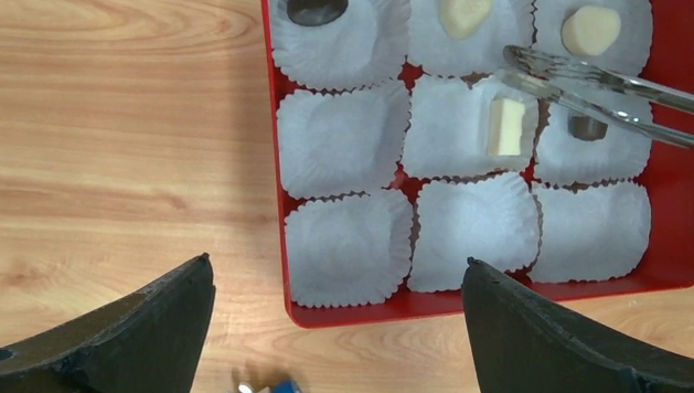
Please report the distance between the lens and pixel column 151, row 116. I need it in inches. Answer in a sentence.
Pixel column 151, row 116 has a depth from the camera of 11.7 inches.
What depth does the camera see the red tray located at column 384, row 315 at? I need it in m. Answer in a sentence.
The red tray located at column 384, row 315 has a depth from the camera of 0.278 metres.
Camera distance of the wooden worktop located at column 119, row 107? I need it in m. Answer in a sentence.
Measured from the camera, the wooden worktop located at column 119, row 107 is 0.294 metres away.
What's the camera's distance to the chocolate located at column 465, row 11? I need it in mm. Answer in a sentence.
Along the camera's viewing axis, the chocolate located at column 465, row 11 is 297 millimetres out.
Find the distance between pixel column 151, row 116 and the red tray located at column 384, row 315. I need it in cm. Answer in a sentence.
The real-world distance between pixel column 151, row 116 and the red tray located at column 384, row 315 is approximately 18.8 centimetres.
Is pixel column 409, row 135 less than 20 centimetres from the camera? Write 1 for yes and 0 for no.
0
